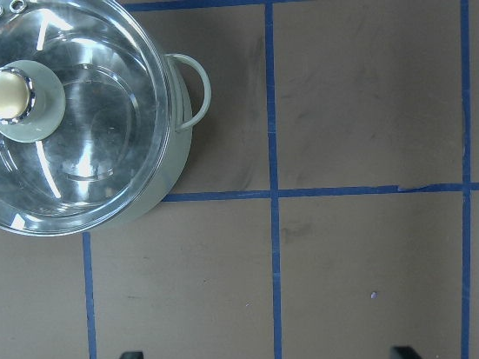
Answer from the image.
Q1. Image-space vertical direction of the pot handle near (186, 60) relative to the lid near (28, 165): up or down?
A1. up

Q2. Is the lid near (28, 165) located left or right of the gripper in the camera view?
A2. left

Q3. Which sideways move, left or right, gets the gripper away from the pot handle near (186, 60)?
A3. right

